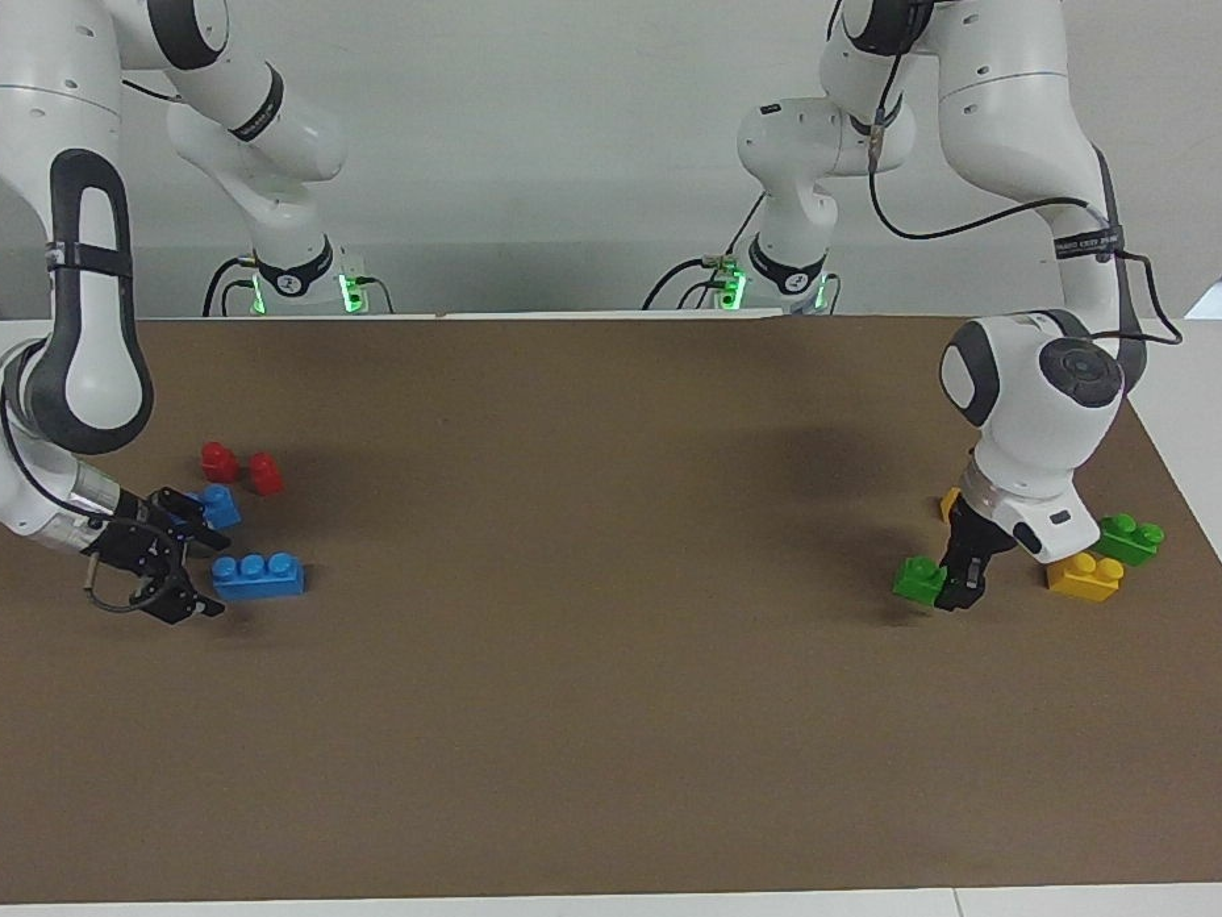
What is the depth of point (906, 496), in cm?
105.9
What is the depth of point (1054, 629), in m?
0.96
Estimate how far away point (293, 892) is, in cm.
77.8
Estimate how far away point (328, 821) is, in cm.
82.0
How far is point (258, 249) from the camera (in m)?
1.26
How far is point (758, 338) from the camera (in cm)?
122.9
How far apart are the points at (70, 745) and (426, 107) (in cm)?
130.3
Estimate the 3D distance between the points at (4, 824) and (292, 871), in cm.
29.9
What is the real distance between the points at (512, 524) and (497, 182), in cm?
102.6
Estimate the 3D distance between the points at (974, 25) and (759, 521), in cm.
57.1
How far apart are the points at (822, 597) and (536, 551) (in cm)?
35.2
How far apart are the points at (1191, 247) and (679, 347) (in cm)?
165.4
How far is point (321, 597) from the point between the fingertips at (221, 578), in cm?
11.5
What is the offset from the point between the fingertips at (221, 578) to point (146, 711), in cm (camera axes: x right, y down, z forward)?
-5.9, 13.8, -5.7
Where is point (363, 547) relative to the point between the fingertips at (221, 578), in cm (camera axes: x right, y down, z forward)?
14.9, -2.9, 6.7
